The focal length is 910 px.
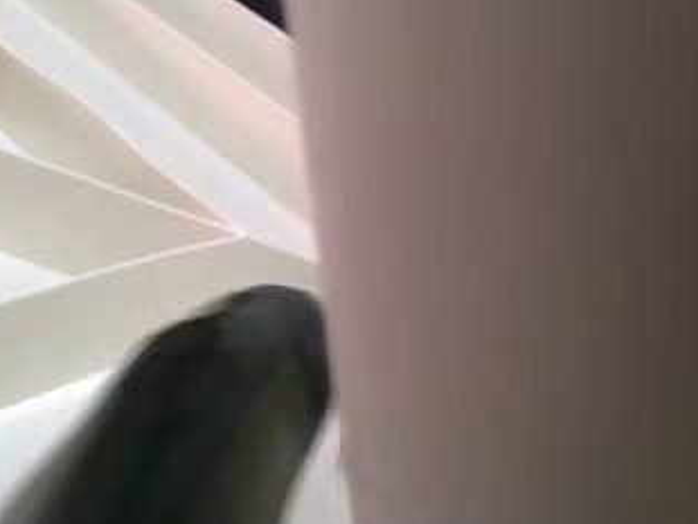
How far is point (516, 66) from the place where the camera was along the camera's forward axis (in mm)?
49

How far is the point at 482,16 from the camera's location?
1.95 inches

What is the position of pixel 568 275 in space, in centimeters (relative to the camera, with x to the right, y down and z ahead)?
(1.3, 0.1, 5.2)

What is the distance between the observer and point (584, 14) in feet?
0.150

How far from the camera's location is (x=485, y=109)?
51 millimetres

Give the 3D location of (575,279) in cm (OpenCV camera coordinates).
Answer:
(1.3, 0.1, 5.2)

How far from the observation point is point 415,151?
0.056m

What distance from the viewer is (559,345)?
0.054 m

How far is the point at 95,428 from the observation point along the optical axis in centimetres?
7.1

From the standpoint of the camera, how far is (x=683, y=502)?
0.054 m

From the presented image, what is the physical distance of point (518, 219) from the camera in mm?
52

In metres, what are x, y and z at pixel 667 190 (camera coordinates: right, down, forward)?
(0.017, -0.004, 0.047)
